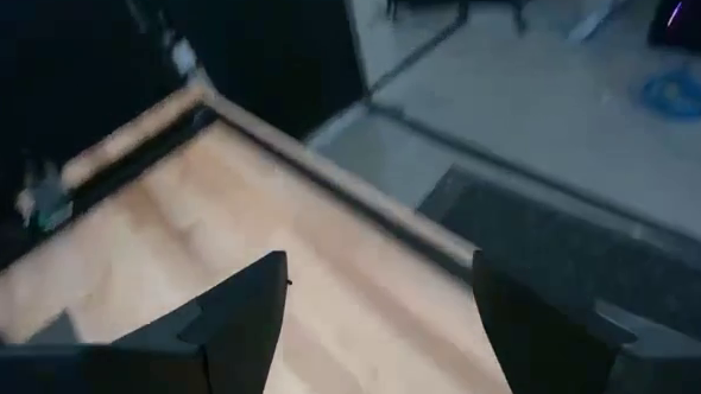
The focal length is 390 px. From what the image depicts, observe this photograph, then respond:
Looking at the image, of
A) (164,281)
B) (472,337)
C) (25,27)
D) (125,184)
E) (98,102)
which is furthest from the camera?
(98,102)

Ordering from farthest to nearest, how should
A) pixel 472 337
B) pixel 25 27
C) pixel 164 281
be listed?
pixel 25 27
pixel 164 281
pixel 472 337

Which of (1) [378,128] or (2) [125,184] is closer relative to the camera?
(2) [125,184]

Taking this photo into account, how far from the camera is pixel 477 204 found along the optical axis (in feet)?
2.825

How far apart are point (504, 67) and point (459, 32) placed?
1.702 ft

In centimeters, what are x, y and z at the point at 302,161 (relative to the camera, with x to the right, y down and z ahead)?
(-7.4, -5.4, 59.0)

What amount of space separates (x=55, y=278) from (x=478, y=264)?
2.164ft

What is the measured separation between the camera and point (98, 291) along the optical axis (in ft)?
1.697

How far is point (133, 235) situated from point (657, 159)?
181.6cm

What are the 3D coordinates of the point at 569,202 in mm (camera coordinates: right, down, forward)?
(836, 20, 1486)

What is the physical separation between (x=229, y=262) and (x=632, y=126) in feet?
6.029

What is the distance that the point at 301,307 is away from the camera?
43.7cm

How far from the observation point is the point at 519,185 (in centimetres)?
158.9

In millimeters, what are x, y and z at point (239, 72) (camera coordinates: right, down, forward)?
(-461, -514, 1580)

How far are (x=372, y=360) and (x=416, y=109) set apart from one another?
183.9cm

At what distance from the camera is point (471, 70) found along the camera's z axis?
220.7cm

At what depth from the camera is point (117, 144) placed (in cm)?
74.1

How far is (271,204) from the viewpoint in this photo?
1.826 feet

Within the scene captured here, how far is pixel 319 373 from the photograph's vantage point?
1.263 feet

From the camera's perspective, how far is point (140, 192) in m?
0.645

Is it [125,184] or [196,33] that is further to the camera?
[196,33]

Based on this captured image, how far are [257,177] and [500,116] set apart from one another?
1599mm

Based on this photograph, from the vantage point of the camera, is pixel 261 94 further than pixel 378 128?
No
